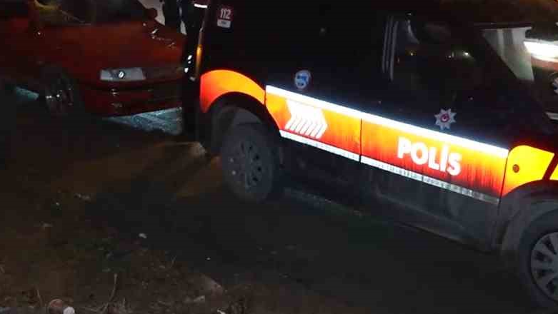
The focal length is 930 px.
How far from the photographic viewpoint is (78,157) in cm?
837

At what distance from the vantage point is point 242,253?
20.0ft

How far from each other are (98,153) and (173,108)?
4.29ft

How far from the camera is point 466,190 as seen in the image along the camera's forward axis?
5.44 metres

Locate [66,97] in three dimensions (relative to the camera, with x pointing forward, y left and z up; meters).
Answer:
(9.49, 2.15, 0.61)

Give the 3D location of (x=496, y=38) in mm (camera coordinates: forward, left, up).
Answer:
(5468, -1306, 707)

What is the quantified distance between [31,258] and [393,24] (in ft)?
8.73

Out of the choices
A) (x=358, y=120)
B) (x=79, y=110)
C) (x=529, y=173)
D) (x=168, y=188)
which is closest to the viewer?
(x=529, y=173)

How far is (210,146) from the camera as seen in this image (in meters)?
7.40

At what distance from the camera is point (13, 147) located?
8601 mm

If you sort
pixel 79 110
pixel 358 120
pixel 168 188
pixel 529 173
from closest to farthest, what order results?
1. pixel 529 173
2. pixel 358 120
3. pixel 168 188
4. pixel 79 110

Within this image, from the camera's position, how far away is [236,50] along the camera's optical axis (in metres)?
6.97

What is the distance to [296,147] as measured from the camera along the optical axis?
6.58 m

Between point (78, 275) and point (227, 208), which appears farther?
point (227, 208)

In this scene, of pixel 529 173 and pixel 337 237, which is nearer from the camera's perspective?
pixel 529 173

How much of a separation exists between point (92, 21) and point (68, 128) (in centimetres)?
131

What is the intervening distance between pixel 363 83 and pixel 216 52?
1593 mm

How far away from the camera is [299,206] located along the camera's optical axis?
7.05 m

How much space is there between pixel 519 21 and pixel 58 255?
126 inches

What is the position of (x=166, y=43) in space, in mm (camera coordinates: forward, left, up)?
(9721, 1180, 1195)

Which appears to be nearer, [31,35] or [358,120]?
[358,120]

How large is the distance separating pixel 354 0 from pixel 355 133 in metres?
0.89

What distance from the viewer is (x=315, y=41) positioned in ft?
20.8
